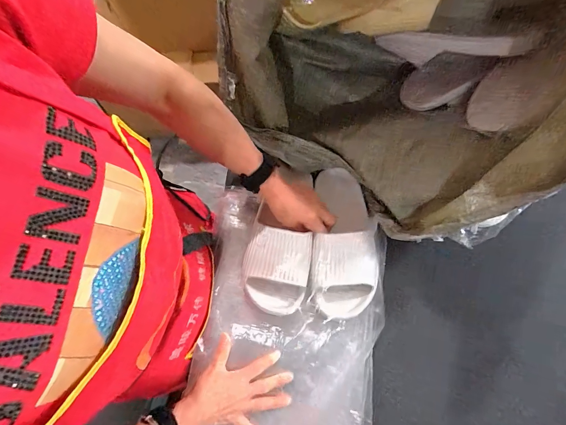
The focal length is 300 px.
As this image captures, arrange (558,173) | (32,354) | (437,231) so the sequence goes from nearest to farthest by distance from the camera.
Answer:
(32,354) → (558,173) → (437,231)

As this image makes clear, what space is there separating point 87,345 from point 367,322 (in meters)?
0.403

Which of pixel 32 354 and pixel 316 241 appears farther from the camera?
pixel 316 241

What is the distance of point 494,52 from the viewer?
0.432 meters

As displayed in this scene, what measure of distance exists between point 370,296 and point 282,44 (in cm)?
47.8

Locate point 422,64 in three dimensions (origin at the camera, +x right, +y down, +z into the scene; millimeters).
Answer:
(231, -244, 501)

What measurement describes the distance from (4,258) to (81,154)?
0.068m

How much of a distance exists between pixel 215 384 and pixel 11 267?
358mm

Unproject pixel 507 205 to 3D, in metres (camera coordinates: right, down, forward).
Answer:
(0.264, -0.009, 0.356)

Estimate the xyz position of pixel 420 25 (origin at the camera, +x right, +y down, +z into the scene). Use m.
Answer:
(0.194, -0.263, 0.427)

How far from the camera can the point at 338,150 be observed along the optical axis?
520 mm

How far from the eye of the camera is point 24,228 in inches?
6.41

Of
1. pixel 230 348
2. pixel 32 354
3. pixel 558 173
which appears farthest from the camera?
pixel 230 348

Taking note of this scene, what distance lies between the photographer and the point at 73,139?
0.180 m

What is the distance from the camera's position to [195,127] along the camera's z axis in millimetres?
381

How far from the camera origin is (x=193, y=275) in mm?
414

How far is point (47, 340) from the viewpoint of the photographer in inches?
6.40

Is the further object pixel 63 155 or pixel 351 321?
pixel 351 321

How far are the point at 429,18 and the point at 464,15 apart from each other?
0.139ft

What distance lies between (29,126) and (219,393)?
407 millimetres

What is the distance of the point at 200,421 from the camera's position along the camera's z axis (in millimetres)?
405

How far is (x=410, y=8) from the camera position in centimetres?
39.9

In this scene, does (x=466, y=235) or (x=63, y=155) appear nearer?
(x=63, y=155)
